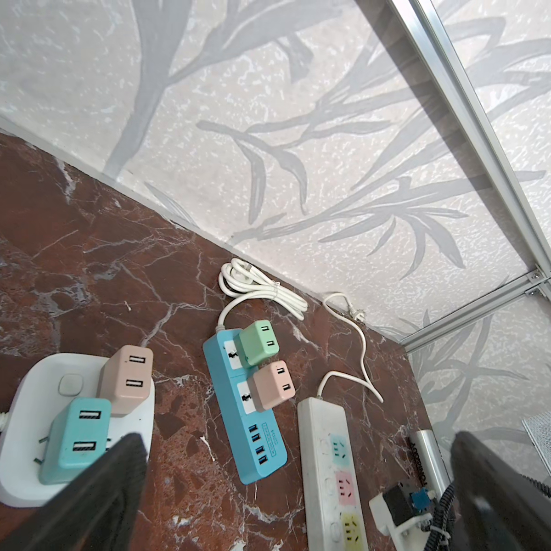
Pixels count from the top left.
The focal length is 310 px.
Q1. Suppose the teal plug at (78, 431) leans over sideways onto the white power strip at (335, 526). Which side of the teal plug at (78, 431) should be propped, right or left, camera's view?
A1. right

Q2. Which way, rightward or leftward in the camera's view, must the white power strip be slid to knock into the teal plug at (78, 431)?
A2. leftward

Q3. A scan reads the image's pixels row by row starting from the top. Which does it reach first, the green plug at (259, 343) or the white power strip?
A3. the green plug

